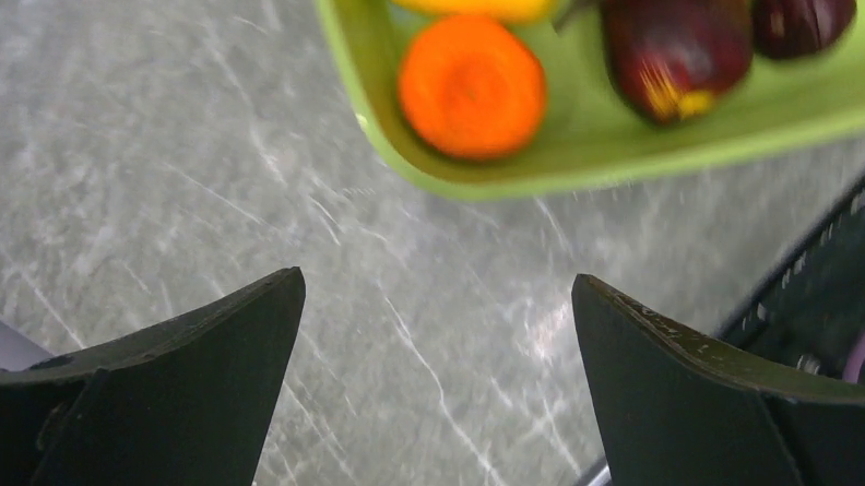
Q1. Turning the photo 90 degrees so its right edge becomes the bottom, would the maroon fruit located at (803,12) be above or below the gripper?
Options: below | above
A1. below

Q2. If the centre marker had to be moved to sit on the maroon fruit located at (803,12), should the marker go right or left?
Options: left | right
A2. right

